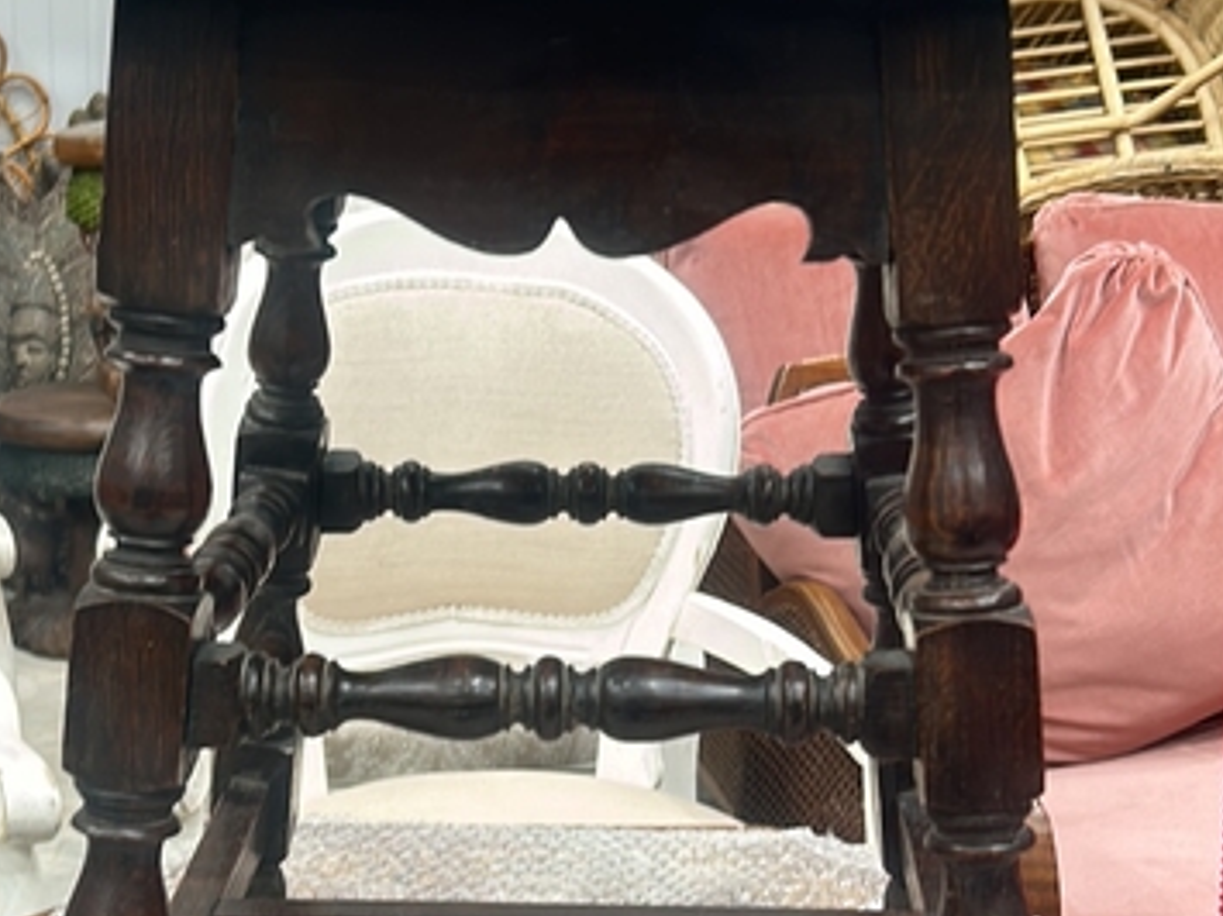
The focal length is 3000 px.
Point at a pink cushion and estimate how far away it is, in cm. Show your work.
Location: (1104, 501)
Edge pixels: (1055, 287), (1166, 735)
Apparent size = √((1166 - 1055)² + (735 - 287)²) = 462 px
True size ≈ 31.3 cm
Distance from the camera = focal length × true size / apparent size = 3000 × 31.3 / 462 = 203.2 cm
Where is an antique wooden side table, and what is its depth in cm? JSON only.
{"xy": [632, 167], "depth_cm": 112.7}
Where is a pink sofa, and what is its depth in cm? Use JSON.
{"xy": [1107, 501], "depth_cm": 202.3}
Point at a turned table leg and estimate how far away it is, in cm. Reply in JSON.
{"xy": [976, 687], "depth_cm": 114.1}
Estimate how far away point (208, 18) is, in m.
1.115
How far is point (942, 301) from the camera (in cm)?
112.0
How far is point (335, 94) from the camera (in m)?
1.124
